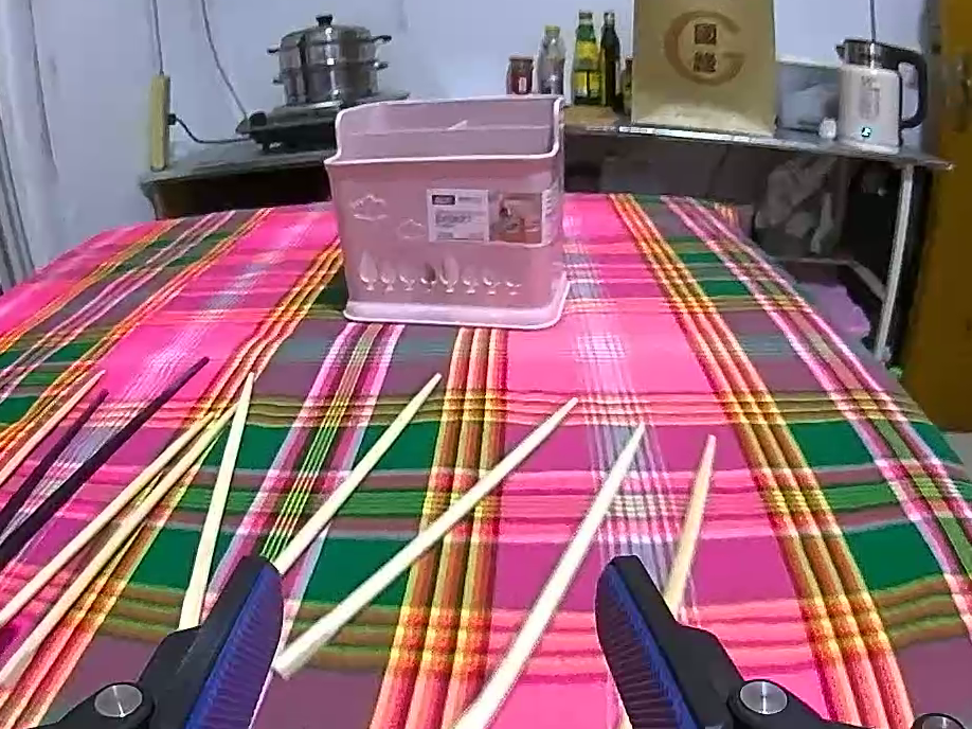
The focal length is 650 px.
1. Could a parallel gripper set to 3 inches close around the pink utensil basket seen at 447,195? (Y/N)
N
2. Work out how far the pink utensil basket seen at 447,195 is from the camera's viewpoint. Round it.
Depth: 15 inches.
